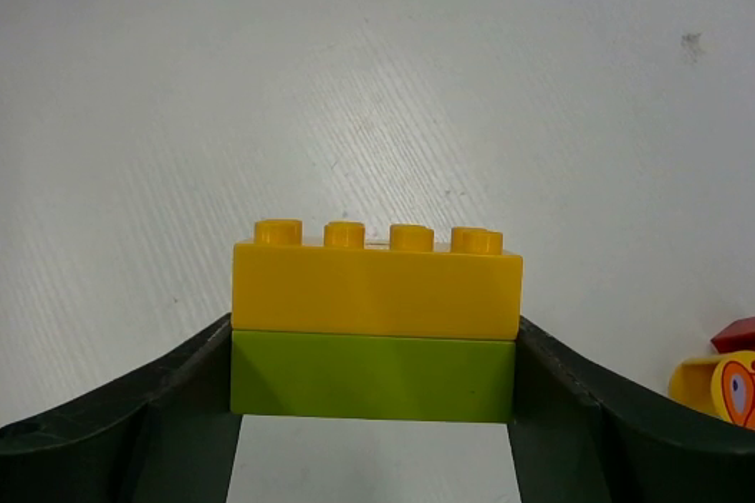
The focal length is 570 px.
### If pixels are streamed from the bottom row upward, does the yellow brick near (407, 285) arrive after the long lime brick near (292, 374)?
Yes.

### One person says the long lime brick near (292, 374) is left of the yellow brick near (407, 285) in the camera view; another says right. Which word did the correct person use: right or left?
Left.

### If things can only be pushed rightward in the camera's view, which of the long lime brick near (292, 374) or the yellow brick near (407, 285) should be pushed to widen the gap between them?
The yellow brick.

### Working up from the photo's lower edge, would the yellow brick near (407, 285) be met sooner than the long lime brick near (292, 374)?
No.

